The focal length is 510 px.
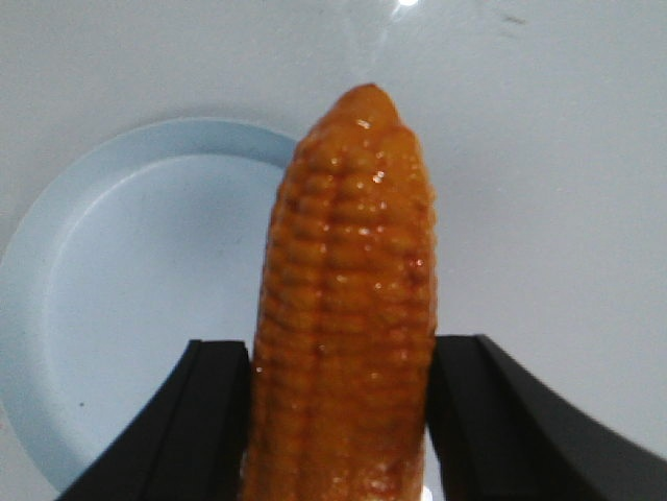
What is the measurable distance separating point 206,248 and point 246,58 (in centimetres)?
9.2

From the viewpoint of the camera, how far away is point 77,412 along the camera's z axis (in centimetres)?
23.9

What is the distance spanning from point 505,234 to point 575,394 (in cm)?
7.8

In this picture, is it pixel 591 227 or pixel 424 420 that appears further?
pixel 591 227

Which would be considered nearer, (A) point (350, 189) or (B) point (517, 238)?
(A) point (350, 189)

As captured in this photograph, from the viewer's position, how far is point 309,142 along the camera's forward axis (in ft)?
0.355

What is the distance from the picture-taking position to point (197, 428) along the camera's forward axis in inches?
3.30

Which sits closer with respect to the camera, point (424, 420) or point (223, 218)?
point (424, 420)

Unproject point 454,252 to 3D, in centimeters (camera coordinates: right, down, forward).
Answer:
(5.8, 0.6, 23.8)

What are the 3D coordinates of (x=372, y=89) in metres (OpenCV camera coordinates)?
(0.010, -0.034, 0.116)

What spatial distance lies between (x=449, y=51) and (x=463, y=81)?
1.6cm

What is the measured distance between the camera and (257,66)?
0.803 ft

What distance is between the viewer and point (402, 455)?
9.9 cm

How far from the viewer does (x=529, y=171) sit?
24.0 centimetres

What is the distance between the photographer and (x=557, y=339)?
0.235 metres

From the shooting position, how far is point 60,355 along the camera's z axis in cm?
23.9

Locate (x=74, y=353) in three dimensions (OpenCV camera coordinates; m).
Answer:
(-0.118, 0.053, 0.239)

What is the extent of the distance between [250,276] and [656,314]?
18.6 centimetres

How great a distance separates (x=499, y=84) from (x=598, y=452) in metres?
0.203

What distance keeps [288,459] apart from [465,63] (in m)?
0.205

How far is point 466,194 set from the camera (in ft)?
0.787
